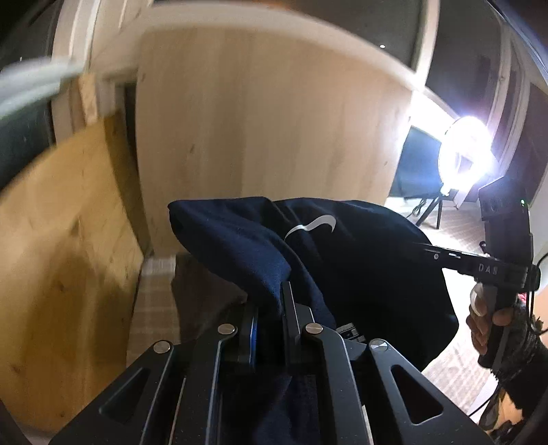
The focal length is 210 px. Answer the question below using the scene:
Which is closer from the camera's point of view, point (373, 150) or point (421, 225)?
point (373, 150)

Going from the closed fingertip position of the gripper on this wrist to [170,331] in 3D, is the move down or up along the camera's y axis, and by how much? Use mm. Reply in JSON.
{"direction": "down", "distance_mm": 131}

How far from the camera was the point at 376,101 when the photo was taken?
12.45 inches

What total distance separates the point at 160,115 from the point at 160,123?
13 mm

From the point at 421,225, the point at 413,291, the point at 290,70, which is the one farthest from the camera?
the point at 421,225

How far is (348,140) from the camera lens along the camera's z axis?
0.349m

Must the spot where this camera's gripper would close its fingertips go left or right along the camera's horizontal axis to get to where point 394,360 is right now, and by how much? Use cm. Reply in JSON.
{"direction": "right", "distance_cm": 4.3}

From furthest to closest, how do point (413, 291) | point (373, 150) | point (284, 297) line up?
point (373, 150), point (413, 291), point (284, 297)

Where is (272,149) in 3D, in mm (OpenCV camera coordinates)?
(0, -137, 338)

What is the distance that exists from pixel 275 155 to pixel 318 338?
12.75 inches

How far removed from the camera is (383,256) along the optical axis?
0.148 m

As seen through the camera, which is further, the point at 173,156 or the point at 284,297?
the point at 173,156

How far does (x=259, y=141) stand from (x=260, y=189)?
0.090 meters

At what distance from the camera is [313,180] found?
0.385m

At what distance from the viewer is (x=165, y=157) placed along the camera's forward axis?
309 mm

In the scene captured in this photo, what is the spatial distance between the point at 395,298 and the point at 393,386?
0.379 ft

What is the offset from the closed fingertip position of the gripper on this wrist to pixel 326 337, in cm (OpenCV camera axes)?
(2.1, 0.5, -6.1)

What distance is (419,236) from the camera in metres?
0.156

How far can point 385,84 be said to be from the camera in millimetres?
296

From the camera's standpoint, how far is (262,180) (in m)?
0.370

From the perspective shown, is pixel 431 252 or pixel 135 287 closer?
pixel 431 252

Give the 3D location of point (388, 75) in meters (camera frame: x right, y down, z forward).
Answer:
(0.234, -0.311, 0.285)

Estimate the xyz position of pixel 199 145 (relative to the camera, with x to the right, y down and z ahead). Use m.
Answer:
(-0.121, -0.141, 0.314)

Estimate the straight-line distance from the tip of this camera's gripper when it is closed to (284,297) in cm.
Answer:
3.3

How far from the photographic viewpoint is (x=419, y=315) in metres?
0.128

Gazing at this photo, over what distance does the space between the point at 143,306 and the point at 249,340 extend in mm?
333

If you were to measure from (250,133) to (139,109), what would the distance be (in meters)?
0.196
